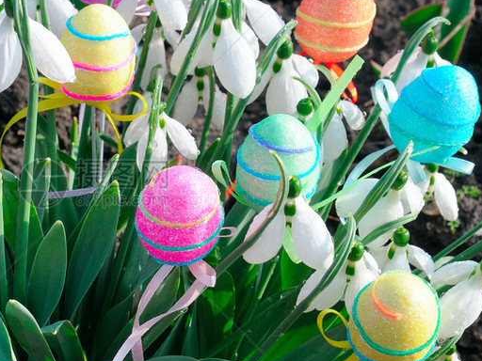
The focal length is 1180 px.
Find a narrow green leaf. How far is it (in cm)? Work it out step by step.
Position in the image: (91, 245)
Edges: (67, 314), (115, 181)
Size in pixels = sqrt((115 - 67)^2 + (314 - 181)^2) = 141 px
Real size: about 6.2 cm
Distance = focal length * real size / size in pixels = 1180 * 6.2 / 141 = 51.9 cm
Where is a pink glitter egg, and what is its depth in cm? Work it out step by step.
Position in the image: (179, 215)
Edges: (171, 264), (186, 166)
Size in pixels = sqrt((186 - 171)^2 + (264 - 166)^2) = 99 px
Real size: about 3.6 cm
Distance = focal length * real size / size in pixels = 1180 * 3.6 / 99 = 42.9 cm
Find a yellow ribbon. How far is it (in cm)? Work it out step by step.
Position in the image: (70, 102)
Edges: (9, 118), (147, 105)
Size in pixels = sqrt((147 - 9)^2 + (118 - 105)^2) = 139 px
Real size: about 5.8 cm
Distance = focal length * real size / size in pixels = 1180 * 5.8 / 139 = 49.2 cm
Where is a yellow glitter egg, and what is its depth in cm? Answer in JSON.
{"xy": [394, 321], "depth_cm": 41.7}
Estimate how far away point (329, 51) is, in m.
0.517
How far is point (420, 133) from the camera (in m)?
0.462
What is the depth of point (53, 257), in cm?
49.7
